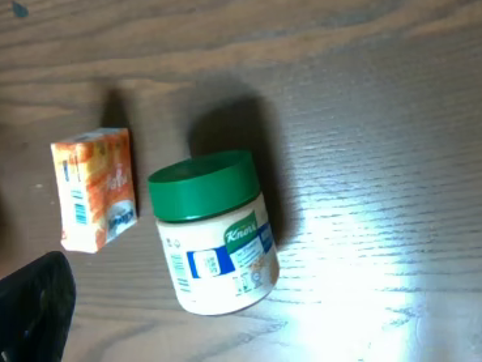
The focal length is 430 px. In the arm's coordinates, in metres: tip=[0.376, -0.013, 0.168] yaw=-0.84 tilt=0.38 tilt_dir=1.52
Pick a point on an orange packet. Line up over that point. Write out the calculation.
Orange packet: at (92, 157)
Where the gripper would land: (354, 136)
Offset right in the image ≈ -0.164 m
Offset up in the image ≈ -0.015 m
Image right, in the arm's axes = (cos(yaw), sin(yaw)) = (cos(-0.84), sin(-0.84)) = (0.667, -0.745)
Image up, in the arm's axes = (-sin(yaw), cos(yaw)) = (0.745, 0.667)
Move = offset right × image right + offset up × image up = -0.164 × (0.667, -0.745) + (-0.015) × (0.745, 0.667) = (-0.121, 0.112) m
New position = tip + move = (0.376, -0.013) + (-0.121, 0.112) = (0.255, 0.099) m
Distance to move = √((-0.121)² + 0.112²) = 0.165 m
Lined up already (within 0.02 m)? 0.165 ≥ 0.02, so no
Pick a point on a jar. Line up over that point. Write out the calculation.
Jar: at (205, 192)
Where the gripper would land: (354, 136)
Offset right in the image ≈ -0.074 m
Offset up in the image ≈ -0.024 m
Image right, in the arm's axes = (cos(yaw), sin(yaw)) = (cos(-0.84), sin(-0.84)) = (0.667, -0.745)
Image up, in the arm's axes = (-sin(yaw), cos(yaw)) = (0.745, 0.667)
Move = offset right × image right + offset up × image up = -0.074 × (0.667, -0.745) + (-0.024) × (0.745, 0.667) = (-0.067, 0.039) m
New position = tip + move = (0.376, -0.013) + (-0.067, 0.039) = (0.309, 0.026) m
Distance to move = √((-0.067)² + 0.039²) = 0.078 m
Lined up already (within 0.02 m)? 0.078 ≥ 0.02, so no
